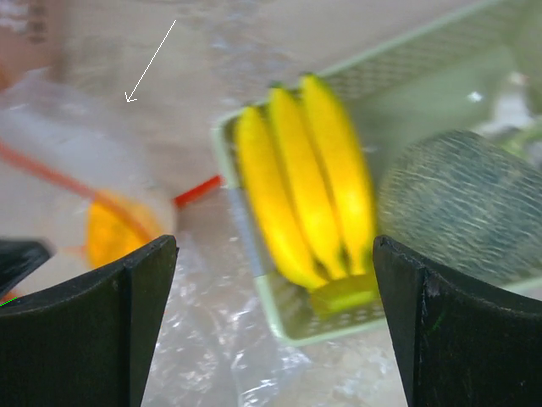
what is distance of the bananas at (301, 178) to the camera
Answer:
The bananas at (301, 178) sits about 27.0 centimetres away.
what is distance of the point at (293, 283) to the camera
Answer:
That's 30.0 centimetres.
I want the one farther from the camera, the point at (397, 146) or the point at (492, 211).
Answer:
It's the point at (397, 146).
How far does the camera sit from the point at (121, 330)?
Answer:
It's 9.8 centimetres away.
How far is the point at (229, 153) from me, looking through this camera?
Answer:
Roughly 29.4 centimetres.
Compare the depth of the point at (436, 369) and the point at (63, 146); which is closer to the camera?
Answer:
The point at (436, 369) is closer.
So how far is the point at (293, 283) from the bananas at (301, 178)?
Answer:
Just about 9.7 centimetres.
